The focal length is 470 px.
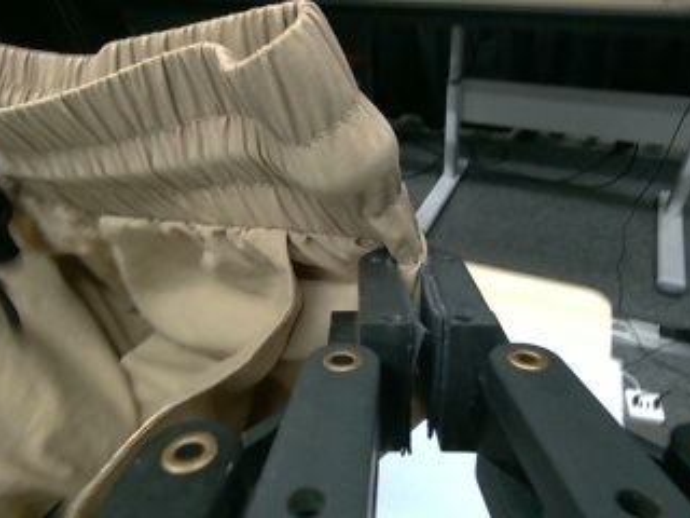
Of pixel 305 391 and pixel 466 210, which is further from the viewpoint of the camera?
pixel 466 210

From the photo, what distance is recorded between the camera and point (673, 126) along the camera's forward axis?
4.368 feet

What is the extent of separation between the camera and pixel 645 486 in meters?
0.049

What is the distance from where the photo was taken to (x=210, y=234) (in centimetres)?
16.7

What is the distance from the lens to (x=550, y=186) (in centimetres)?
168.7

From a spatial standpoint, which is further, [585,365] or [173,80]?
[585,365]

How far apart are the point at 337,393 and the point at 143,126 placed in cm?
12.2

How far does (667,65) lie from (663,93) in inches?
3.17

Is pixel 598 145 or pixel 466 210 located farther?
pixel 598 145

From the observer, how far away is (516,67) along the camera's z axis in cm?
157.4

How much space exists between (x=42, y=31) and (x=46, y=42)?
0.092 ft

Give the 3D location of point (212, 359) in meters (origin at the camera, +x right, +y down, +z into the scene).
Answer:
(-0.052, 0.040, 0.187)

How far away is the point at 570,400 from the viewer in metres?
0.063

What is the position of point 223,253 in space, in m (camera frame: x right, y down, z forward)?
(-0.043, -0.002, 0.168)

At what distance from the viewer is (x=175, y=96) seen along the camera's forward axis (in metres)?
0.135

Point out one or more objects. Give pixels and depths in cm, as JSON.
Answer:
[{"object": "tan shorts", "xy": [190, 152], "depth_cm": 14.6}]

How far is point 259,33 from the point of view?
0.412ft

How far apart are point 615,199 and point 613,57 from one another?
469 mm
